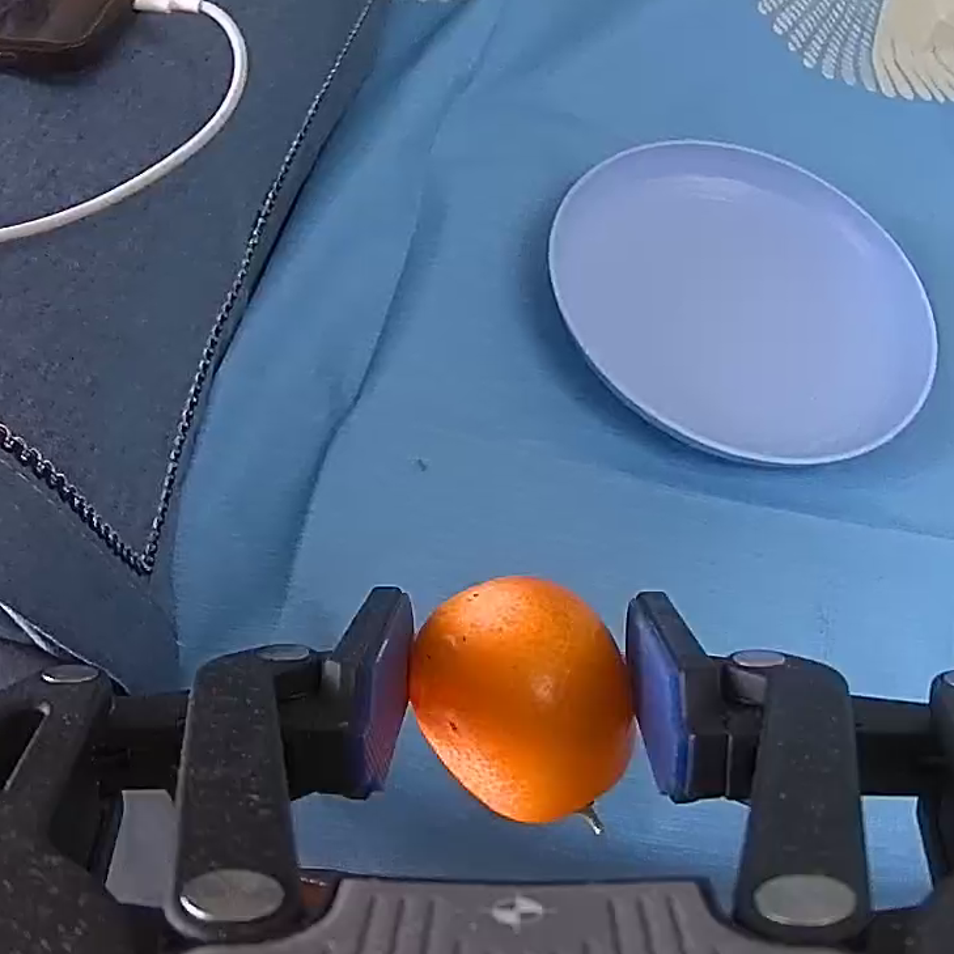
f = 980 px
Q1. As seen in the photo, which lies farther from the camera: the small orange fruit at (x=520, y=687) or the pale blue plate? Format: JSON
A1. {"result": "pale blue plate"}

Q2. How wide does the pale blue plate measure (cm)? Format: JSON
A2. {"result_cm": 19.1}

